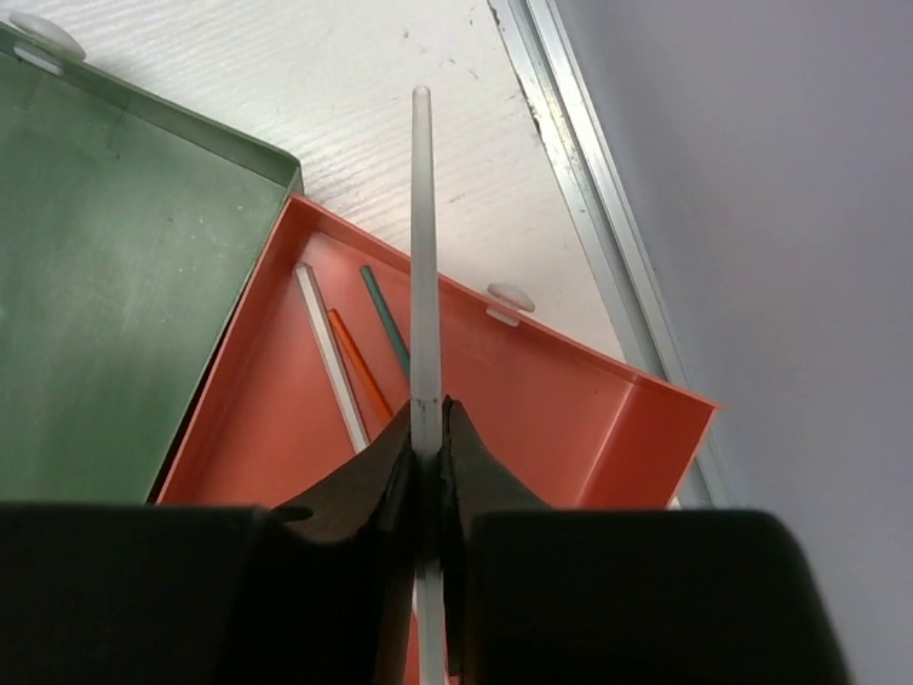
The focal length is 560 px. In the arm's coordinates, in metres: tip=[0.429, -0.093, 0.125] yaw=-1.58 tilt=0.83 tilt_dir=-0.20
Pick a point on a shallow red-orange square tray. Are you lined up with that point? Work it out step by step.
Shallow red-orange square tray: pixel (557, 407)
Going straight down, the gripper lands at: (395, 368)
Offset right in the image ≈ 0.080 m
Offset up in the image ≈ -0.021 m
Image right, in the arm's axes = (cos(yaw), sin(yaw)) = (cos(-1.58), sin(-1.58)) = (-0.009, -1.000)
Image up, in the arm's axes = (-sin(yaw), cos(yaw)) = (1.000, -0.009)
Move = offset right × image right + offset up × image up = 0.080 × (-0.009, -1.000) + (-0.021) × (1.000, -0.009) = (-0.022, -0.080) m
Goal = tip + move = (0.429, -0.093) + (-0.022, -0.080) = (0.407, -0.173) m
Distance to move = √((-0.022)² + (-0.080)²) = 0.083 m
Lined up (within 0.02 m)? 0.083 ≥ 0.02, so no
